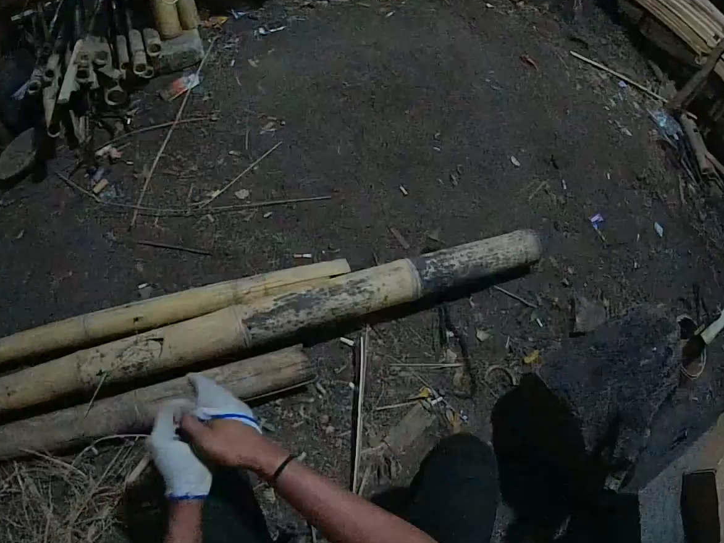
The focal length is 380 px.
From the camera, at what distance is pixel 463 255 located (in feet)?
2.827

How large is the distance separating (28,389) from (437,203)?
1119 mm

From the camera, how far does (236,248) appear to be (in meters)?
0.899

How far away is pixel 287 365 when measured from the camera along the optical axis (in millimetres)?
720

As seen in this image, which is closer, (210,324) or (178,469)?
(178,469)

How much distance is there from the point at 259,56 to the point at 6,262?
1.139m

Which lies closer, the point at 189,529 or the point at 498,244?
the point at 189,529

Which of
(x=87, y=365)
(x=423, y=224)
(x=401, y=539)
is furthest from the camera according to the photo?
(x=423, y=224)

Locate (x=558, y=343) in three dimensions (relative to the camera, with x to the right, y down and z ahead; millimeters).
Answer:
(516, 169, 881)

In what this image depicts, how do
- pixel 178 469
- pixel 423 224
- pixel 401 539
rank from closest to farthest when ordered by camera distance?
pixel 401 539, pixel 178 469, pixel 423 224

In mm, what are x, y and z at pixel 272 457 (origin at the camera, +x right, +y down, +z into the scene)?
(-100, 217, 396)

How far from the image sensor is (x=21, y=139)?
0.923 m

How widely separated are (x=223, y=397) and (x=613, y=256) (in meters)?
1.179

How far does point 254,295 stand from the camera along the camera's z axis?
2.587ft

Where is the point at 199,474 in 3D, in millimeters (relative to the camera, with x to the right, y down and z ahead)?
(-194, 249, 386)

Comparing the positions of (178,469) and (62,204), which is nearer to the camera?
(178,469)

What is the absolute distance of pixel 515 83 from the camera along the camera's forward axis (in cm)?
122.4

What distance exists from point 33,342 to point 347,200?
0.872m

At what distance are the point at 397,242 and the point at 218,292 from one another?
0.450 meters

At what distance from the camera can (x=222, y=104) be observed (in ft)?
3.614

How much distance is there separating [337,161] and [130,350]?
28.90 inches

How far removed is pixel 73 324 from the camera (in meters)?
0.672

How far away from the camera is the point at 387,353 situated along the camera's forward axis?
0.839m
